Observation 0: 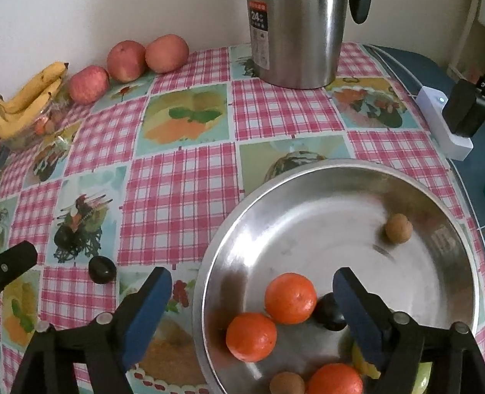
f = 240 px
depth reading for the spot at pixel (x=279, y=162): 0.23 m.
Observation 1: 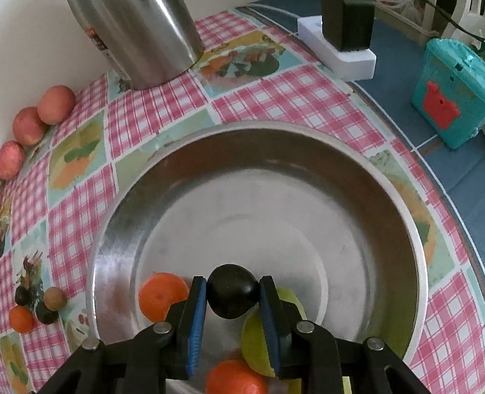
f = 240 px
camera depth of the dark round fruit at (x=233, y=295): 0.11 m.
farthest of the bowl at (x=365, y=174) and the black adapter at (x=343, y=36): The black adapter.
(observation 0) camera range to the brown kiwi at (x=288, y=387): 0.12 m.
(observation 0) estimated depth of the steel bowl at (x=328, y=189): 0.19 m.
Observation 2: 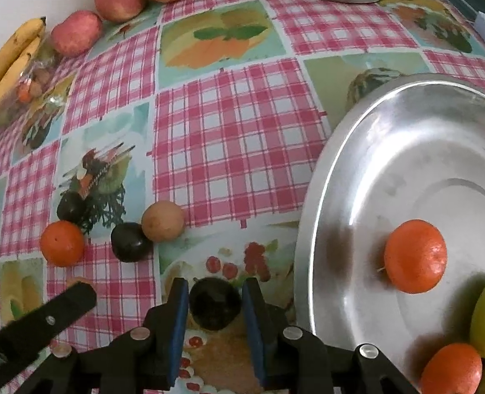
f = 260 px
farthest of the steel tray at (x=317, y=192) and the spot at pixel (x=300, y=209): The spot at pixel (x=300, y=209).
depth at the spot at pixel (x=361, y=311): 0.12 m.
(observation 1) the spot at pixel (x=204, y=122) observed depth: 0.22 m.
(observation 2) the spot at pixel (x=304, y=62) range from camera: 0.18 m.
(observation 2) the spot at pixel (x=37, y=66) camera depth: 0.25 m.
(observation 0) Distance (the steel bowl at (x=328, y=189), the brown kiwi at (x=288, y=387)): 0.16 m.
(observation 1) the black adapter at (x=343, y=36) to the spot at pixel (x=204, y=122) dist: 0.16 m.
